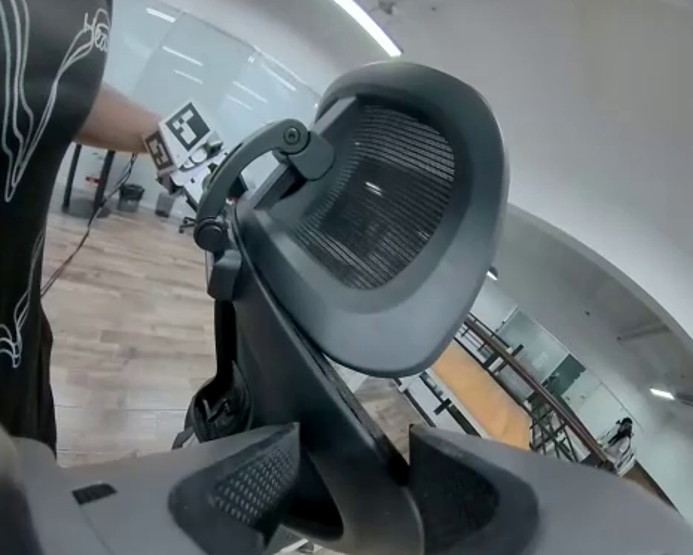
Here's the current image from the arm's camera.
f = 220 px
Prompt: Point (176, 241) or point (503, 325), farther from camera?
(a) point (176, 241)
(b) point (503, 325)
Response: b

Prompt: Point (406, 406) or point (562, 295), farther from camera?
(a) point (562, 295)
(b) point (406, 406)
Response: a

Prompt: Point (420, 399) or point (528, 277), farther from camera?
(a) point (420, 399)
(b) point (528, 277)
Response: b

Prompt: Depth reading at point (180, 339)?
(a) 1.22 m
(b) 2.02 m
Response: a

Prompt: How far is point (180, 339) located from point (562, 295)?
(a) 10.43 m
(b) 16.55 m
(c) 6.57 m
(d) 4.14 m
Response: c

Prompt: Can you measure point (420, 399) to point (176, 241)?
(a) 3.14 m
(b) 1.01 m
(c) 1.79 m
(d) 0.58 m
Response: a

